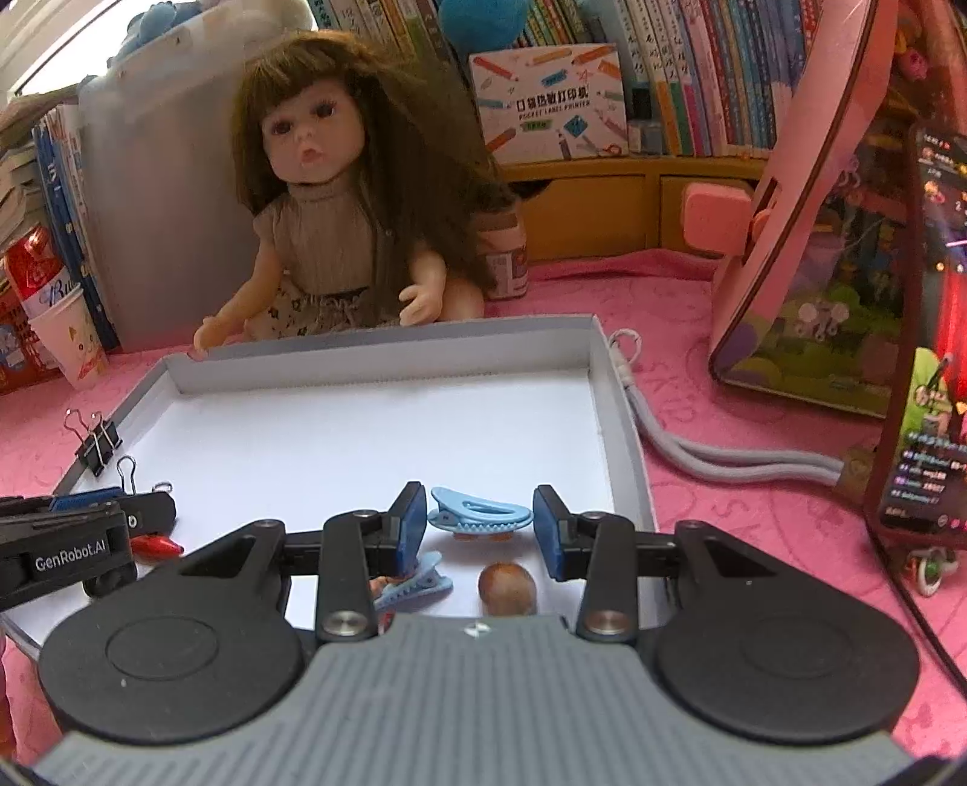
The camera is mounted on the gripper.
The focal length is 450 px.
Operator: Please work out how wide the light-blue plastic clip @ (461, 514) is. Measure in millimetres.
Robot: About 13 millimetres
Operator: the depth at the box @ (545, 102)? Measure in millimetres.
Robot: About 299 millimetres
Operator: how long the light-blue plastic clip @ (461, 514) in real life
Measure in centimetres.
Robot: About 3.0 centimetres
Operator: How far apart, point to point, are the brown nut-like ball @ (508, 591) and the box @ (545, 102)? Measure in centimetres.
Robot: About 33.2 centimetres
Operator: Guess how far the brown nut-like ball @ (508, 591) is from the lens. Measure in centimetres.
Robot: About 13.8 centimetres
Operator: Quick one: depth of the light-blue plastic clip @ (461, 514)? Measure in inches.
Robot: About 5.7 inches
